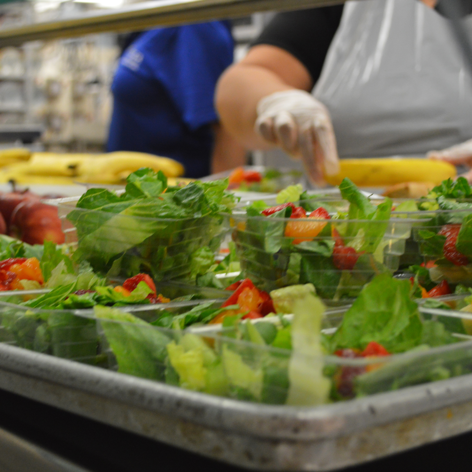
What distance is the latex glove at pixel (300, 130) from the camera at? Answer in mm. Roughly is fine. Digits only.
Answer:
1039
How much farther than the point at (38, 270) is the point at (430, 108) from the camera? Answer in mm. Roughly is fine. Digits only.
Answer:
575
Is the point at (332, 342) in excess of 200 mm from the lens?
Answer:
yes
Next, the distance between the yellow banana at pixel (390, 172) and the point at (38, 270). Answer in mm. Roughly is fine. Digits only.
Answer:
457
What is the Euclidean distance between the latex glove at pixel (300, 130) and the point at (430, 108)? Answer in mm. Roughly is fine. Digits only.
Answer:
270
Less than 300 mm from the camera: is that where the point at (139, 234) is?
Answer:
no
